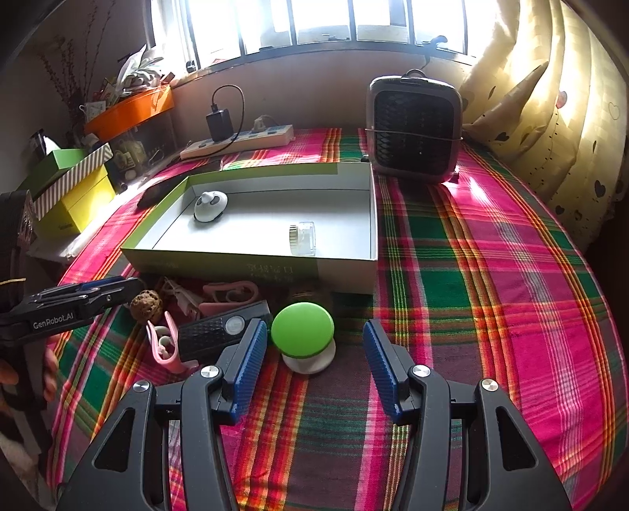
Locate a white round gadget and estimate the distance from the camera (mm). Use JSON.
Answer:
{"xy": [210, 205], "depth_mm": 249}

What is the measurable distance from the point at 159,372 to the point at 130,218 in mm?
299

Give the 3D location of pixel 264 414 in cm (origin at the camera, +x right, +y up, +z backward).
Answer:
(-2.8, -8.6, -11.6)

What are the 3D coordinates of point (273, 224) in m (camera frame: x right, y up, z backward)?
(-0.039, 0.038, -0.235)

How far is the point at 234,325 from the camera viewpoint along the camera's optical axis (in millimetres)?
136

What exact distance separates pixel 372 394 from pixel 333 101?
576 millimetres

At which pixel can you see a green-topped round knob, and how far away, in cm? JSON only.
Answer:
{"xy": [303, 324], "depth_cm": 12.3}

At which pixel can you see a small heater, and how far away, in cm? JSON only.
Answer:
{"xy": [413, 130], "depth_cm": 22.7}

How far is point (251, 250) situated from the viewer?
21.1 cm

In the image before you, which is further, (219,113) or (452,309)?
(219,113)

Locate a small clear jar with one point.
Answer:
(303, 238)

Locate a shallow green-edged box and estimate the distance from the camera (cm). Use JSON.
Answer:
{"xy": [252, 271], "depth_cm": 16.5}

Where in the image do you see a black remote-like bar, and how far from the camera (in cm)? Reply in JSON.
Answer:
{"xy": [220, 330], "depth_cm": 13.4}

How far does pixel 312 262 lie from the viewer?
0.149 meters

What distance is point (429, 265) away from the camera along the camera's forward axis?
180 mm

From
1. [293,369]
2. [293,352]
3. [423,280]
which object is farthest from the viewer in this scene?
[423,280]

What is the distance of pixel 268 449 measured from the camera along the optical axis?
0.101 meters

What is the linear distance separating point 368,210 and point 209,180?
20.4cm

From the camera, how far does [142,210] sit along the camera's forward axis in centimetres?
31.7

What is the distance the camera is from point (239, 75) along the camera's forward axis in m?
0.451

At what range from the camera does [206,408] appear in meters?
0.056

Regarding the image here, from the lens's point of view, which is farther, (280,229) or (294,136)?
(294,136)

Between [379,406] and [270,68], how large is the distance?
65.0 cm
